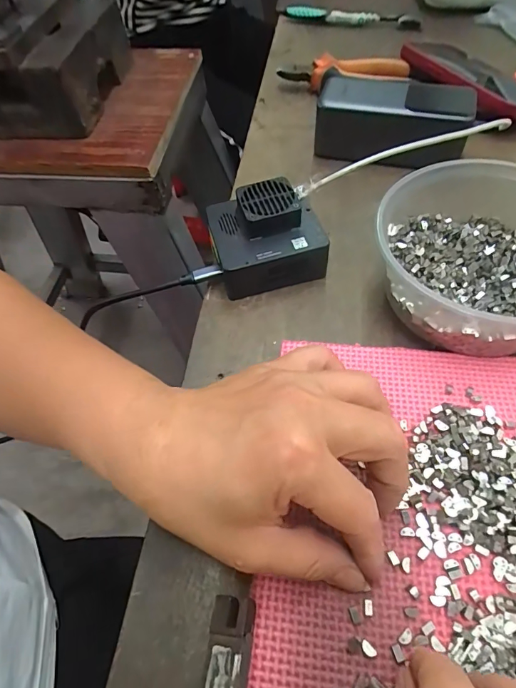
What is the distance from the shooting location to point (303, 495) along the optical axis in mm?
152

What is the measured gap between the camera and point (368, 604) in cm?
18.1

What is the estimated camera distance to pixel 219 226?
0.997 ft

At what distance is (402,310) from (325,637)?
0.599 ft

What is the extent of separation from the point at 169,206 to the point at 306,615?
48.0 cm

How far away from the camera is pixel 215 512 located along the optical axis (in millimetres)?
155

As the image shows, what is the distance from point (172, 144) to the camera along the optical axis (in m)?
0.54

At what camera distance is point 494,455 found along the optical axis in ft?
0.68

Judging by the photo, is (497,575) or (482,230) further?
(482,230)

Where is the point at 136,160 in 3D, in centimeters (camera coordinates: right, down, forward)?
(-14.2, -21.4, 47.7)

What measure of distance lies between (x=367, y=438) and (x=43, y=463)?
0.98m

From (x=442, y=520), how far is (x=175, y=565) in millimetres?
135

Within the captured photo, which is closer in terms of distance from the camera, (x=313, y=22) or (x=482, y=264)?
(x=482, y=264)

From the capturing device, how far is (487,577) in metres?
0.18

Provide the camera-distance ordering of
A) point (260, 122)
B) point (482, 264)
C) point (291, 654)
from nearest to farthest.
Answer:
point (291, 654) → point (482, 264) → point (260, 122)

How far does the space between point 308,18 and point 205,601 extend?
700mm

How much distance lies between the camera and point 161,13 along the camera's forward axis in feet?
2.85

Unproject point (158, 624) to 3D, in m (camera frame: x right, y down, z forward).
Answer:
(-0.048, 0.135, 0.197)

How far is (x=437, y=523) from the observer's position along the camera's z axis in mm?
197

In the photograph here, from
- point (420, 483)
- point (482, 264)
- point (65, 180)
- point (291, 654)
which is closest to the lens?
point (291, 654)

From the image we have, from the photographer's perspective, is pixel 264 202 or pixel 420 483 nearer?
pixel 420 483

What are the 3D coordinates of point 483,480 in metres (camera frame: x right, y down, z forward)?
(0.112, 0.068, 0.202)

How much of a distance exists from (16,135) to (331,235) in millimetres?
440
